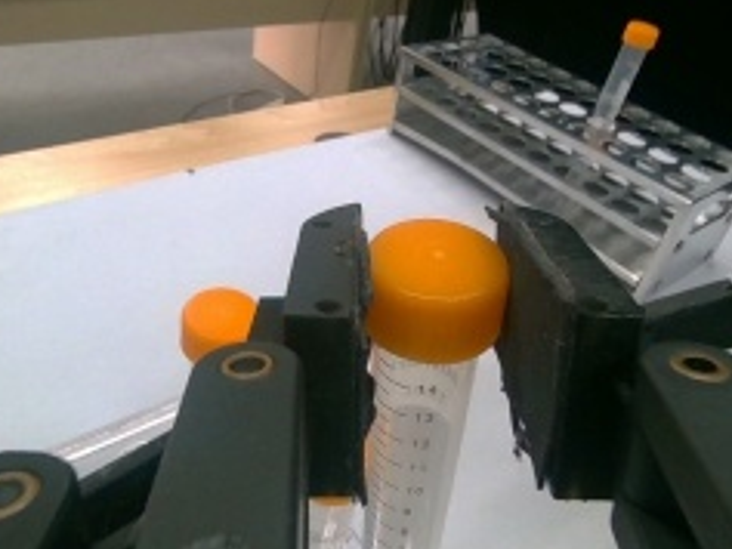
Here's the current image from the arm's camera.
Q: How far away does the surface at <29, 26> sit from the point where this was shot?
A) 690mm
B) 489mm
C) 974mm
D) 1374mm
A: D
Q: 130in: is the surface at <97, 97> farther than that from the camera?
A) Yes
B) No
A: B
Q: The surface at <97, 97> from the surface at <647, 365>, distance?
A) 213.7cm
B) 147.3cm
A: A
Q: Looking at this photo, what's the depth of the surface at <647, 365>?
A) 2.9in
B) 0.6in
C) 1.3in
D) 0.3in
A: A
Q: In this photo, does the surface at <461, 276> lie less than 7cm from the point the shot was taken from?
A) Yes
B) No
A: B
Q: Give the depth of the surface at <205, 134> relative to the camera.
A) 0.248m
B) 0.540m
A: B
